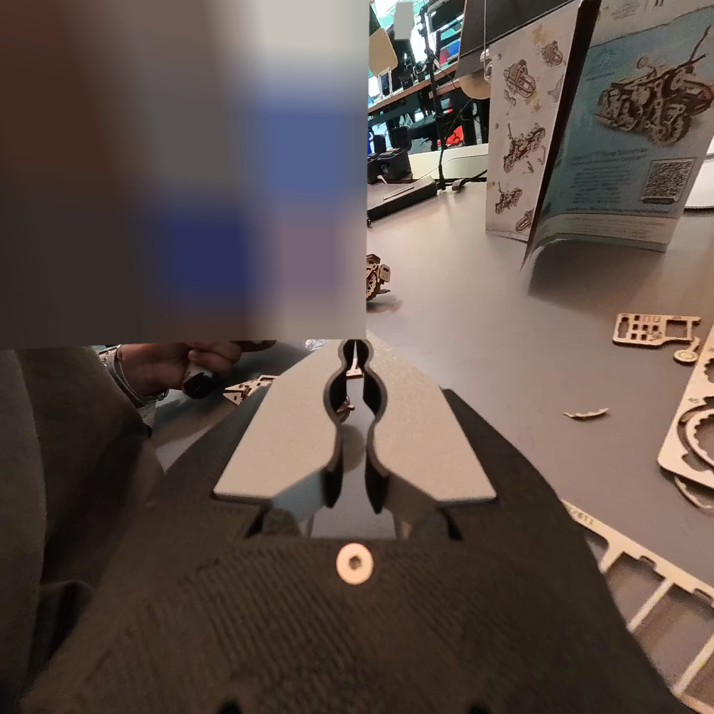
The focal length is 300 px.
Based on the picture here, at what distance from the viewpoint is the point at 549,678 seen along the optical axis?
0.039 m

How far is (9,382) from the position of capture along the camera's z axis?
17.4cm

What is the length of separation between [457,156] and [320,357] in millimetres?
739

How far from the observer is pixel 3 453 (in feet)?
0.511

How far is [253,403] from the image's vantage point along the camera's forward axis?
0.089 m

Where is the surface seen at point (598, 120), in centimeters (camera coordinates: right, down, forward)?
(18.8, -18.4, 23.4)

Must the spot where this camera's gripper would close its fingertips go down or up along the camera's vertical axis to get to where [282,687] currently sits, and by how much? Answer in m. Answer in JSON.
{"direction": "down", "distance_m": 0.057}

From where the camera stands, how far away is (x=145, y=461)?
0.268 meters

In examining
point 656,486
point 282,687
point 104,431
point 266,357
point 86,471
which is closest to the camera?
point 282,687

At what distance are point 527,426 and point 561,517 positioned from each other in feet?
0.422

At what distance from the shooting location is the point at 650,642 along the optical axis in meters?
0.104

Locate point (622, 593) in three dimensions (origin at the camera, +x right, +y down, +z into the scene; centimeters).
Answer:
(10.2, 9.1, 11.5)

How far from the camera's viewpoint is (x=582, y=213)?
0.883ft

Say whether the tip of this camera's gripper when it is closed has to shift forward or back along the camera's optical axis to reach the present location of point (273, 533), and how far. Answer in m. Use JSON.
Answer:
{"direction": "back", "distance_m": 0.095}

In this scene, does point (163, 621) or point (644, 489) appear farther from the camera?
point (644, 489)

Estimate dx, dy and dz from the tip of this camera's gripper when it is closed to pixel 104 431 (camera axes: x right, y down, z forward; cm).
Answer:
(-20.2, 7.4, 8.6)

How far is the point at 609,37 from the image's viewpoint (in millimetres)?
210

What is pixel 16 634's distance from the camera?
0.427ft

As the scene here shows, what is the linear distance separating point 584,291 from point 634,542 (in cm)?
18.2

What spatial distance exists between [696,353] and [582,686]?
0.695ft

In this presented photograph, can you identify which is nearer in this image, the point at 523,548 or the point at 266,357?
the point at 523,548

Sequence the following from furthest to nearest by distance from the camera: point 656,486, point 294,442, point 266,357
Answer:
point 266,357, point 656,486, point 294,442

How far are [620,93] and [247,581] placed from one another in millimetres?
354

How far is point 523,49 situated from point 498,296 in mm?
203

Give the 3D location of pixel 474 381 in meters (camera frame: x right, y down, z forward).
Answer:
(0.083, 0.018, 0.212)

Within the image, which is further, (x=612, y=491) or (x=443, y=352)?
(x=443, y=352)

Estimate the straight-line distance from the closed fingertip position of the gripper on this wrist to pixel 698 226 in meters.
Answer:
0.296
